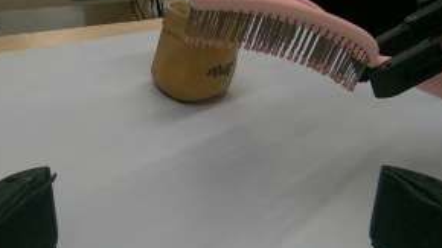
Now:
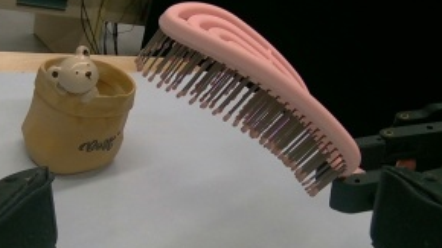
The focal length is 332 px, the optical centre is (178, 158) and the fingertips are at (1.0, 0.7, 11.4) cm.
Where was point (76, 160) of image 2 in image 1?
[205, 86]
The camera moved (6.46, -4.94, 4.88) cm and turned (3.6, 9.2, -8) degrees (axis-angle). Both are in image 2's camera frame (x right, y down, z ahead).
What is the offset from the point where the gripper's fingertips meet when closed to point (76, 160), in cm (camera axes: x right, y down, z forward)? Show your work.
Same point in image 1: (205, 86)
Lens distortion: small
Without the rotation = (205, 86) rotated by (-3.6, -9.2, 8) degrees = (160, 108)
Parallax in x = 160 - 76 = 84 px
Pixels from centre = 160 - 178 = -18 px
Depth = (focal length * move right - pixels from centre * move ahead) / parallax = (332 * 6.46 - (-18) * 4.88) / 84 = (2144.72 - (-87.84)) / 84 = 2232.56 / 84 = 26.6 cm
Right of the camera = (x - centre x) * depth / focal length = (76 - 178) * 26.6 / 332 = -8.2 cm
Down from the camera = (y - centre y) * depth / focal length = (160 - 158) * 26.6 / 332 = 0.2 cm
Offset = (right, down, depth) - fingertips = (-8.2, 0.2, 26.6) - (1.0, 0.7, 11.4) = (-9.2, -0.5, 15.2) cm
Between the fingers? no
